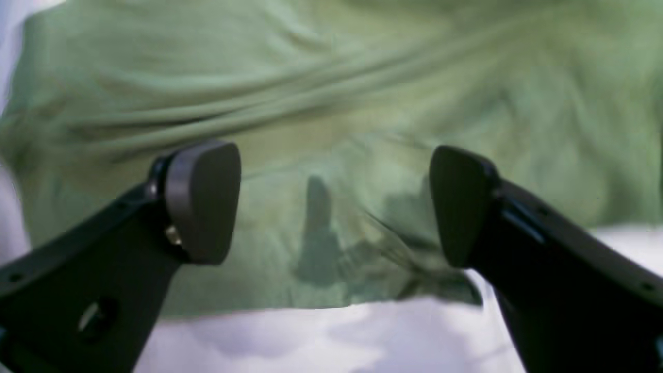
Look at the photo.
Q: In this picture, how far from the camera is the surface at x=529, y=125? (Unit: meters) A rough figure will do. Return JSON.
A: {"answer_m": 0.21}
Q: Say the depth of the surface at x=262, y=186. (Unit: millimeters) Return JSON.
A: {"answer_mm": 269}
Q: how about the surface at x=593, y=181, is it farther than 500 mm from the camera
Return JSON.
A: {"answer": false}
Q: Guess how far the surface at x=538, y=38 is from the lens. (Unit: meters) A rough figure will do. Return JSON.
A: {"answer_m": 0.21}
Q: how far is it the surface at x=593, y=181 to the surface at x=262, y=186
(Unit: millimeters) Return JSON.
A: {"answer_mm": 267}
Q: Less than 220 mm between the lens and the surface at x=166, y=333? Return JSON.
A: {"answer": false}
